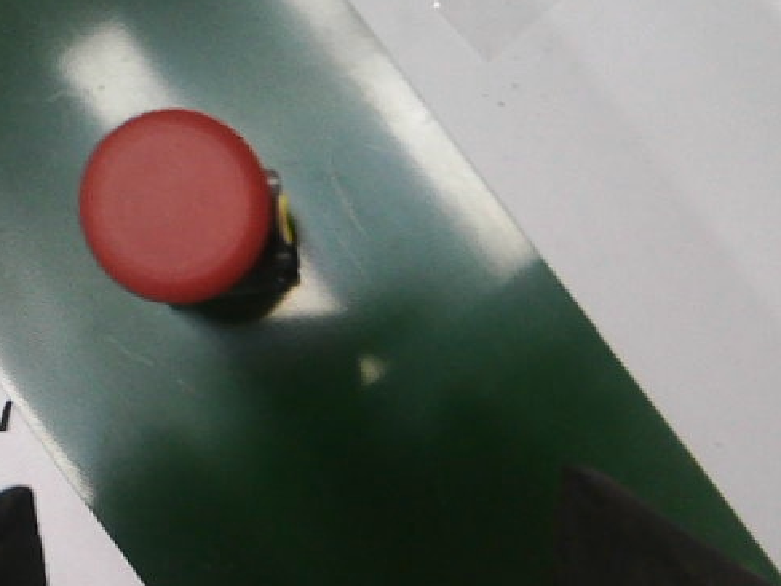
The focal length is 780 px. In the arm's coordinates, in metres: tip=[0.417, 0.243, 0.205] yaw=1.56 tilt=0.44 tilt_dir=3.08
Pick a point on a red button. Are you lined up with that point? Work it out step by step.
Red button: pixel (174, 187)
Spot straight below the gripper: (301, 468)
Gap right in the image ≈ -0.020 m
Gap up in the image ≈ 0.055 m
Image right, in the arm's axes = (cos(yaw), sin(yaw)) = (cos(1.56), sin(1.56)) = (0.011, 1.000)
Image up, in the arm's axes = (-sin(yaw), cos(yaw)) = (-1.000, 0.011)
Move = gap right * image right + gap up * image up = -0.020 * (0.011, 1.000) + 0.055 * (-1.000, 0.011) = (-0.055, -0.019) m
Goal = tip + move = (0.417, 0.243) + (-0.055, -0.019) = (0.362, 0.224) m
Length of the move = sqrt((-0.055)^2 + (-0.019)^2) = 0.058 m
Lined up (within 0.02 m)? 0.058 >= 0.02, so no
